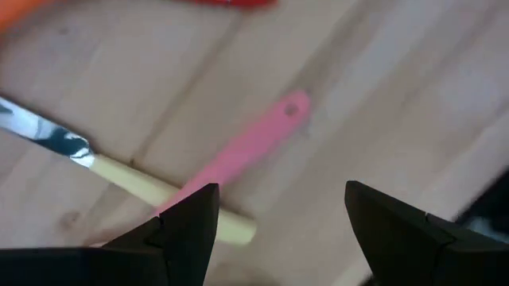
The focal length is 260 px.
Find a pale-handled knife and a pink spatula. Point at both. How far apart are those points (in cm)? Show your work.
Pale-handled knife: pixel (120, 176), depth ≈ 15.8 cm
Pink spatula: pixel (247, 149), depth ≈ 16.2 cm
Difference in the image plane ≈ 8.0 cm
Depth difference = 16.2 - 15.8 = 0.4 cm
Total distance = √(difference in the image plane² + depth difference²) = √(8.0² + 0.4²) = 8.0 cm
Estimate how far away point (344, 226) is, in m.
0.204
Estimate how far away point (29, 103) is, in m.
0.141
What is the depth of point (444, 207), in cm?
21.6
